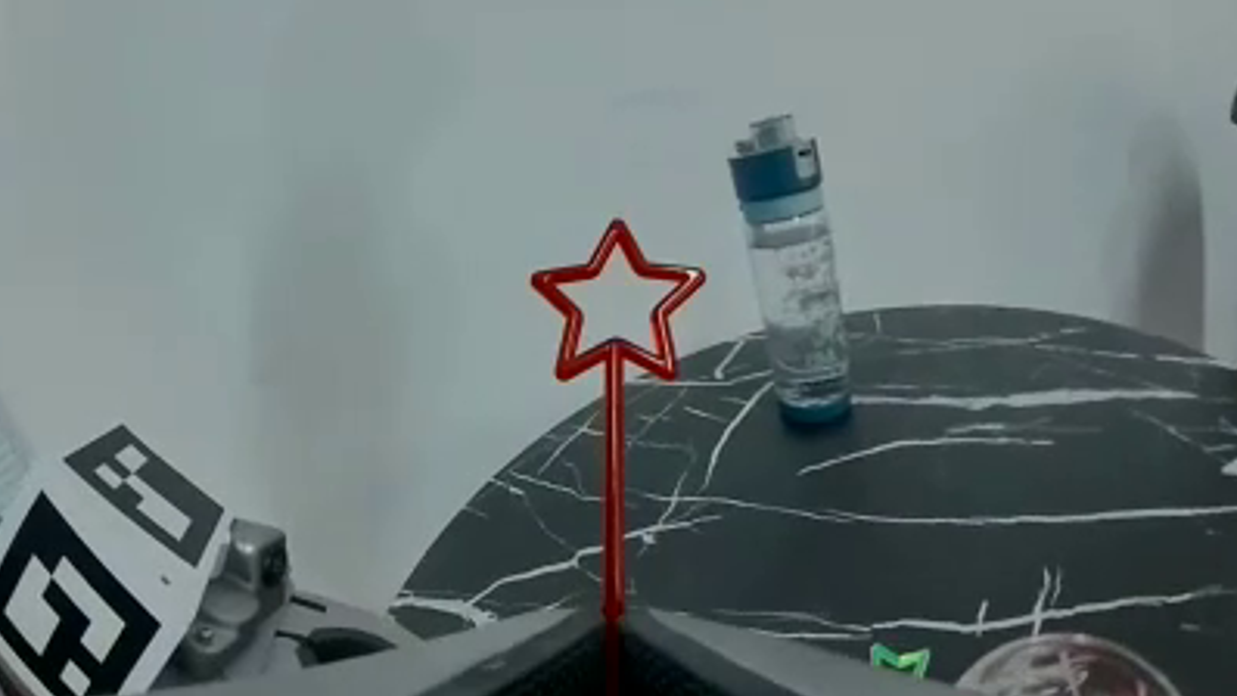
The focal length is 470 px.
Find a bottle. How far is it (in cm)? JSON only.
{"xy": [772, 166], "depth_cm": 31.5}
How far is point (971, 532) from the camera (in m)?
0.252
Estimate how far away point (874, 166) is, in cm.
62.1
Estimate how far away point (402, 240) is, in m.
0.616
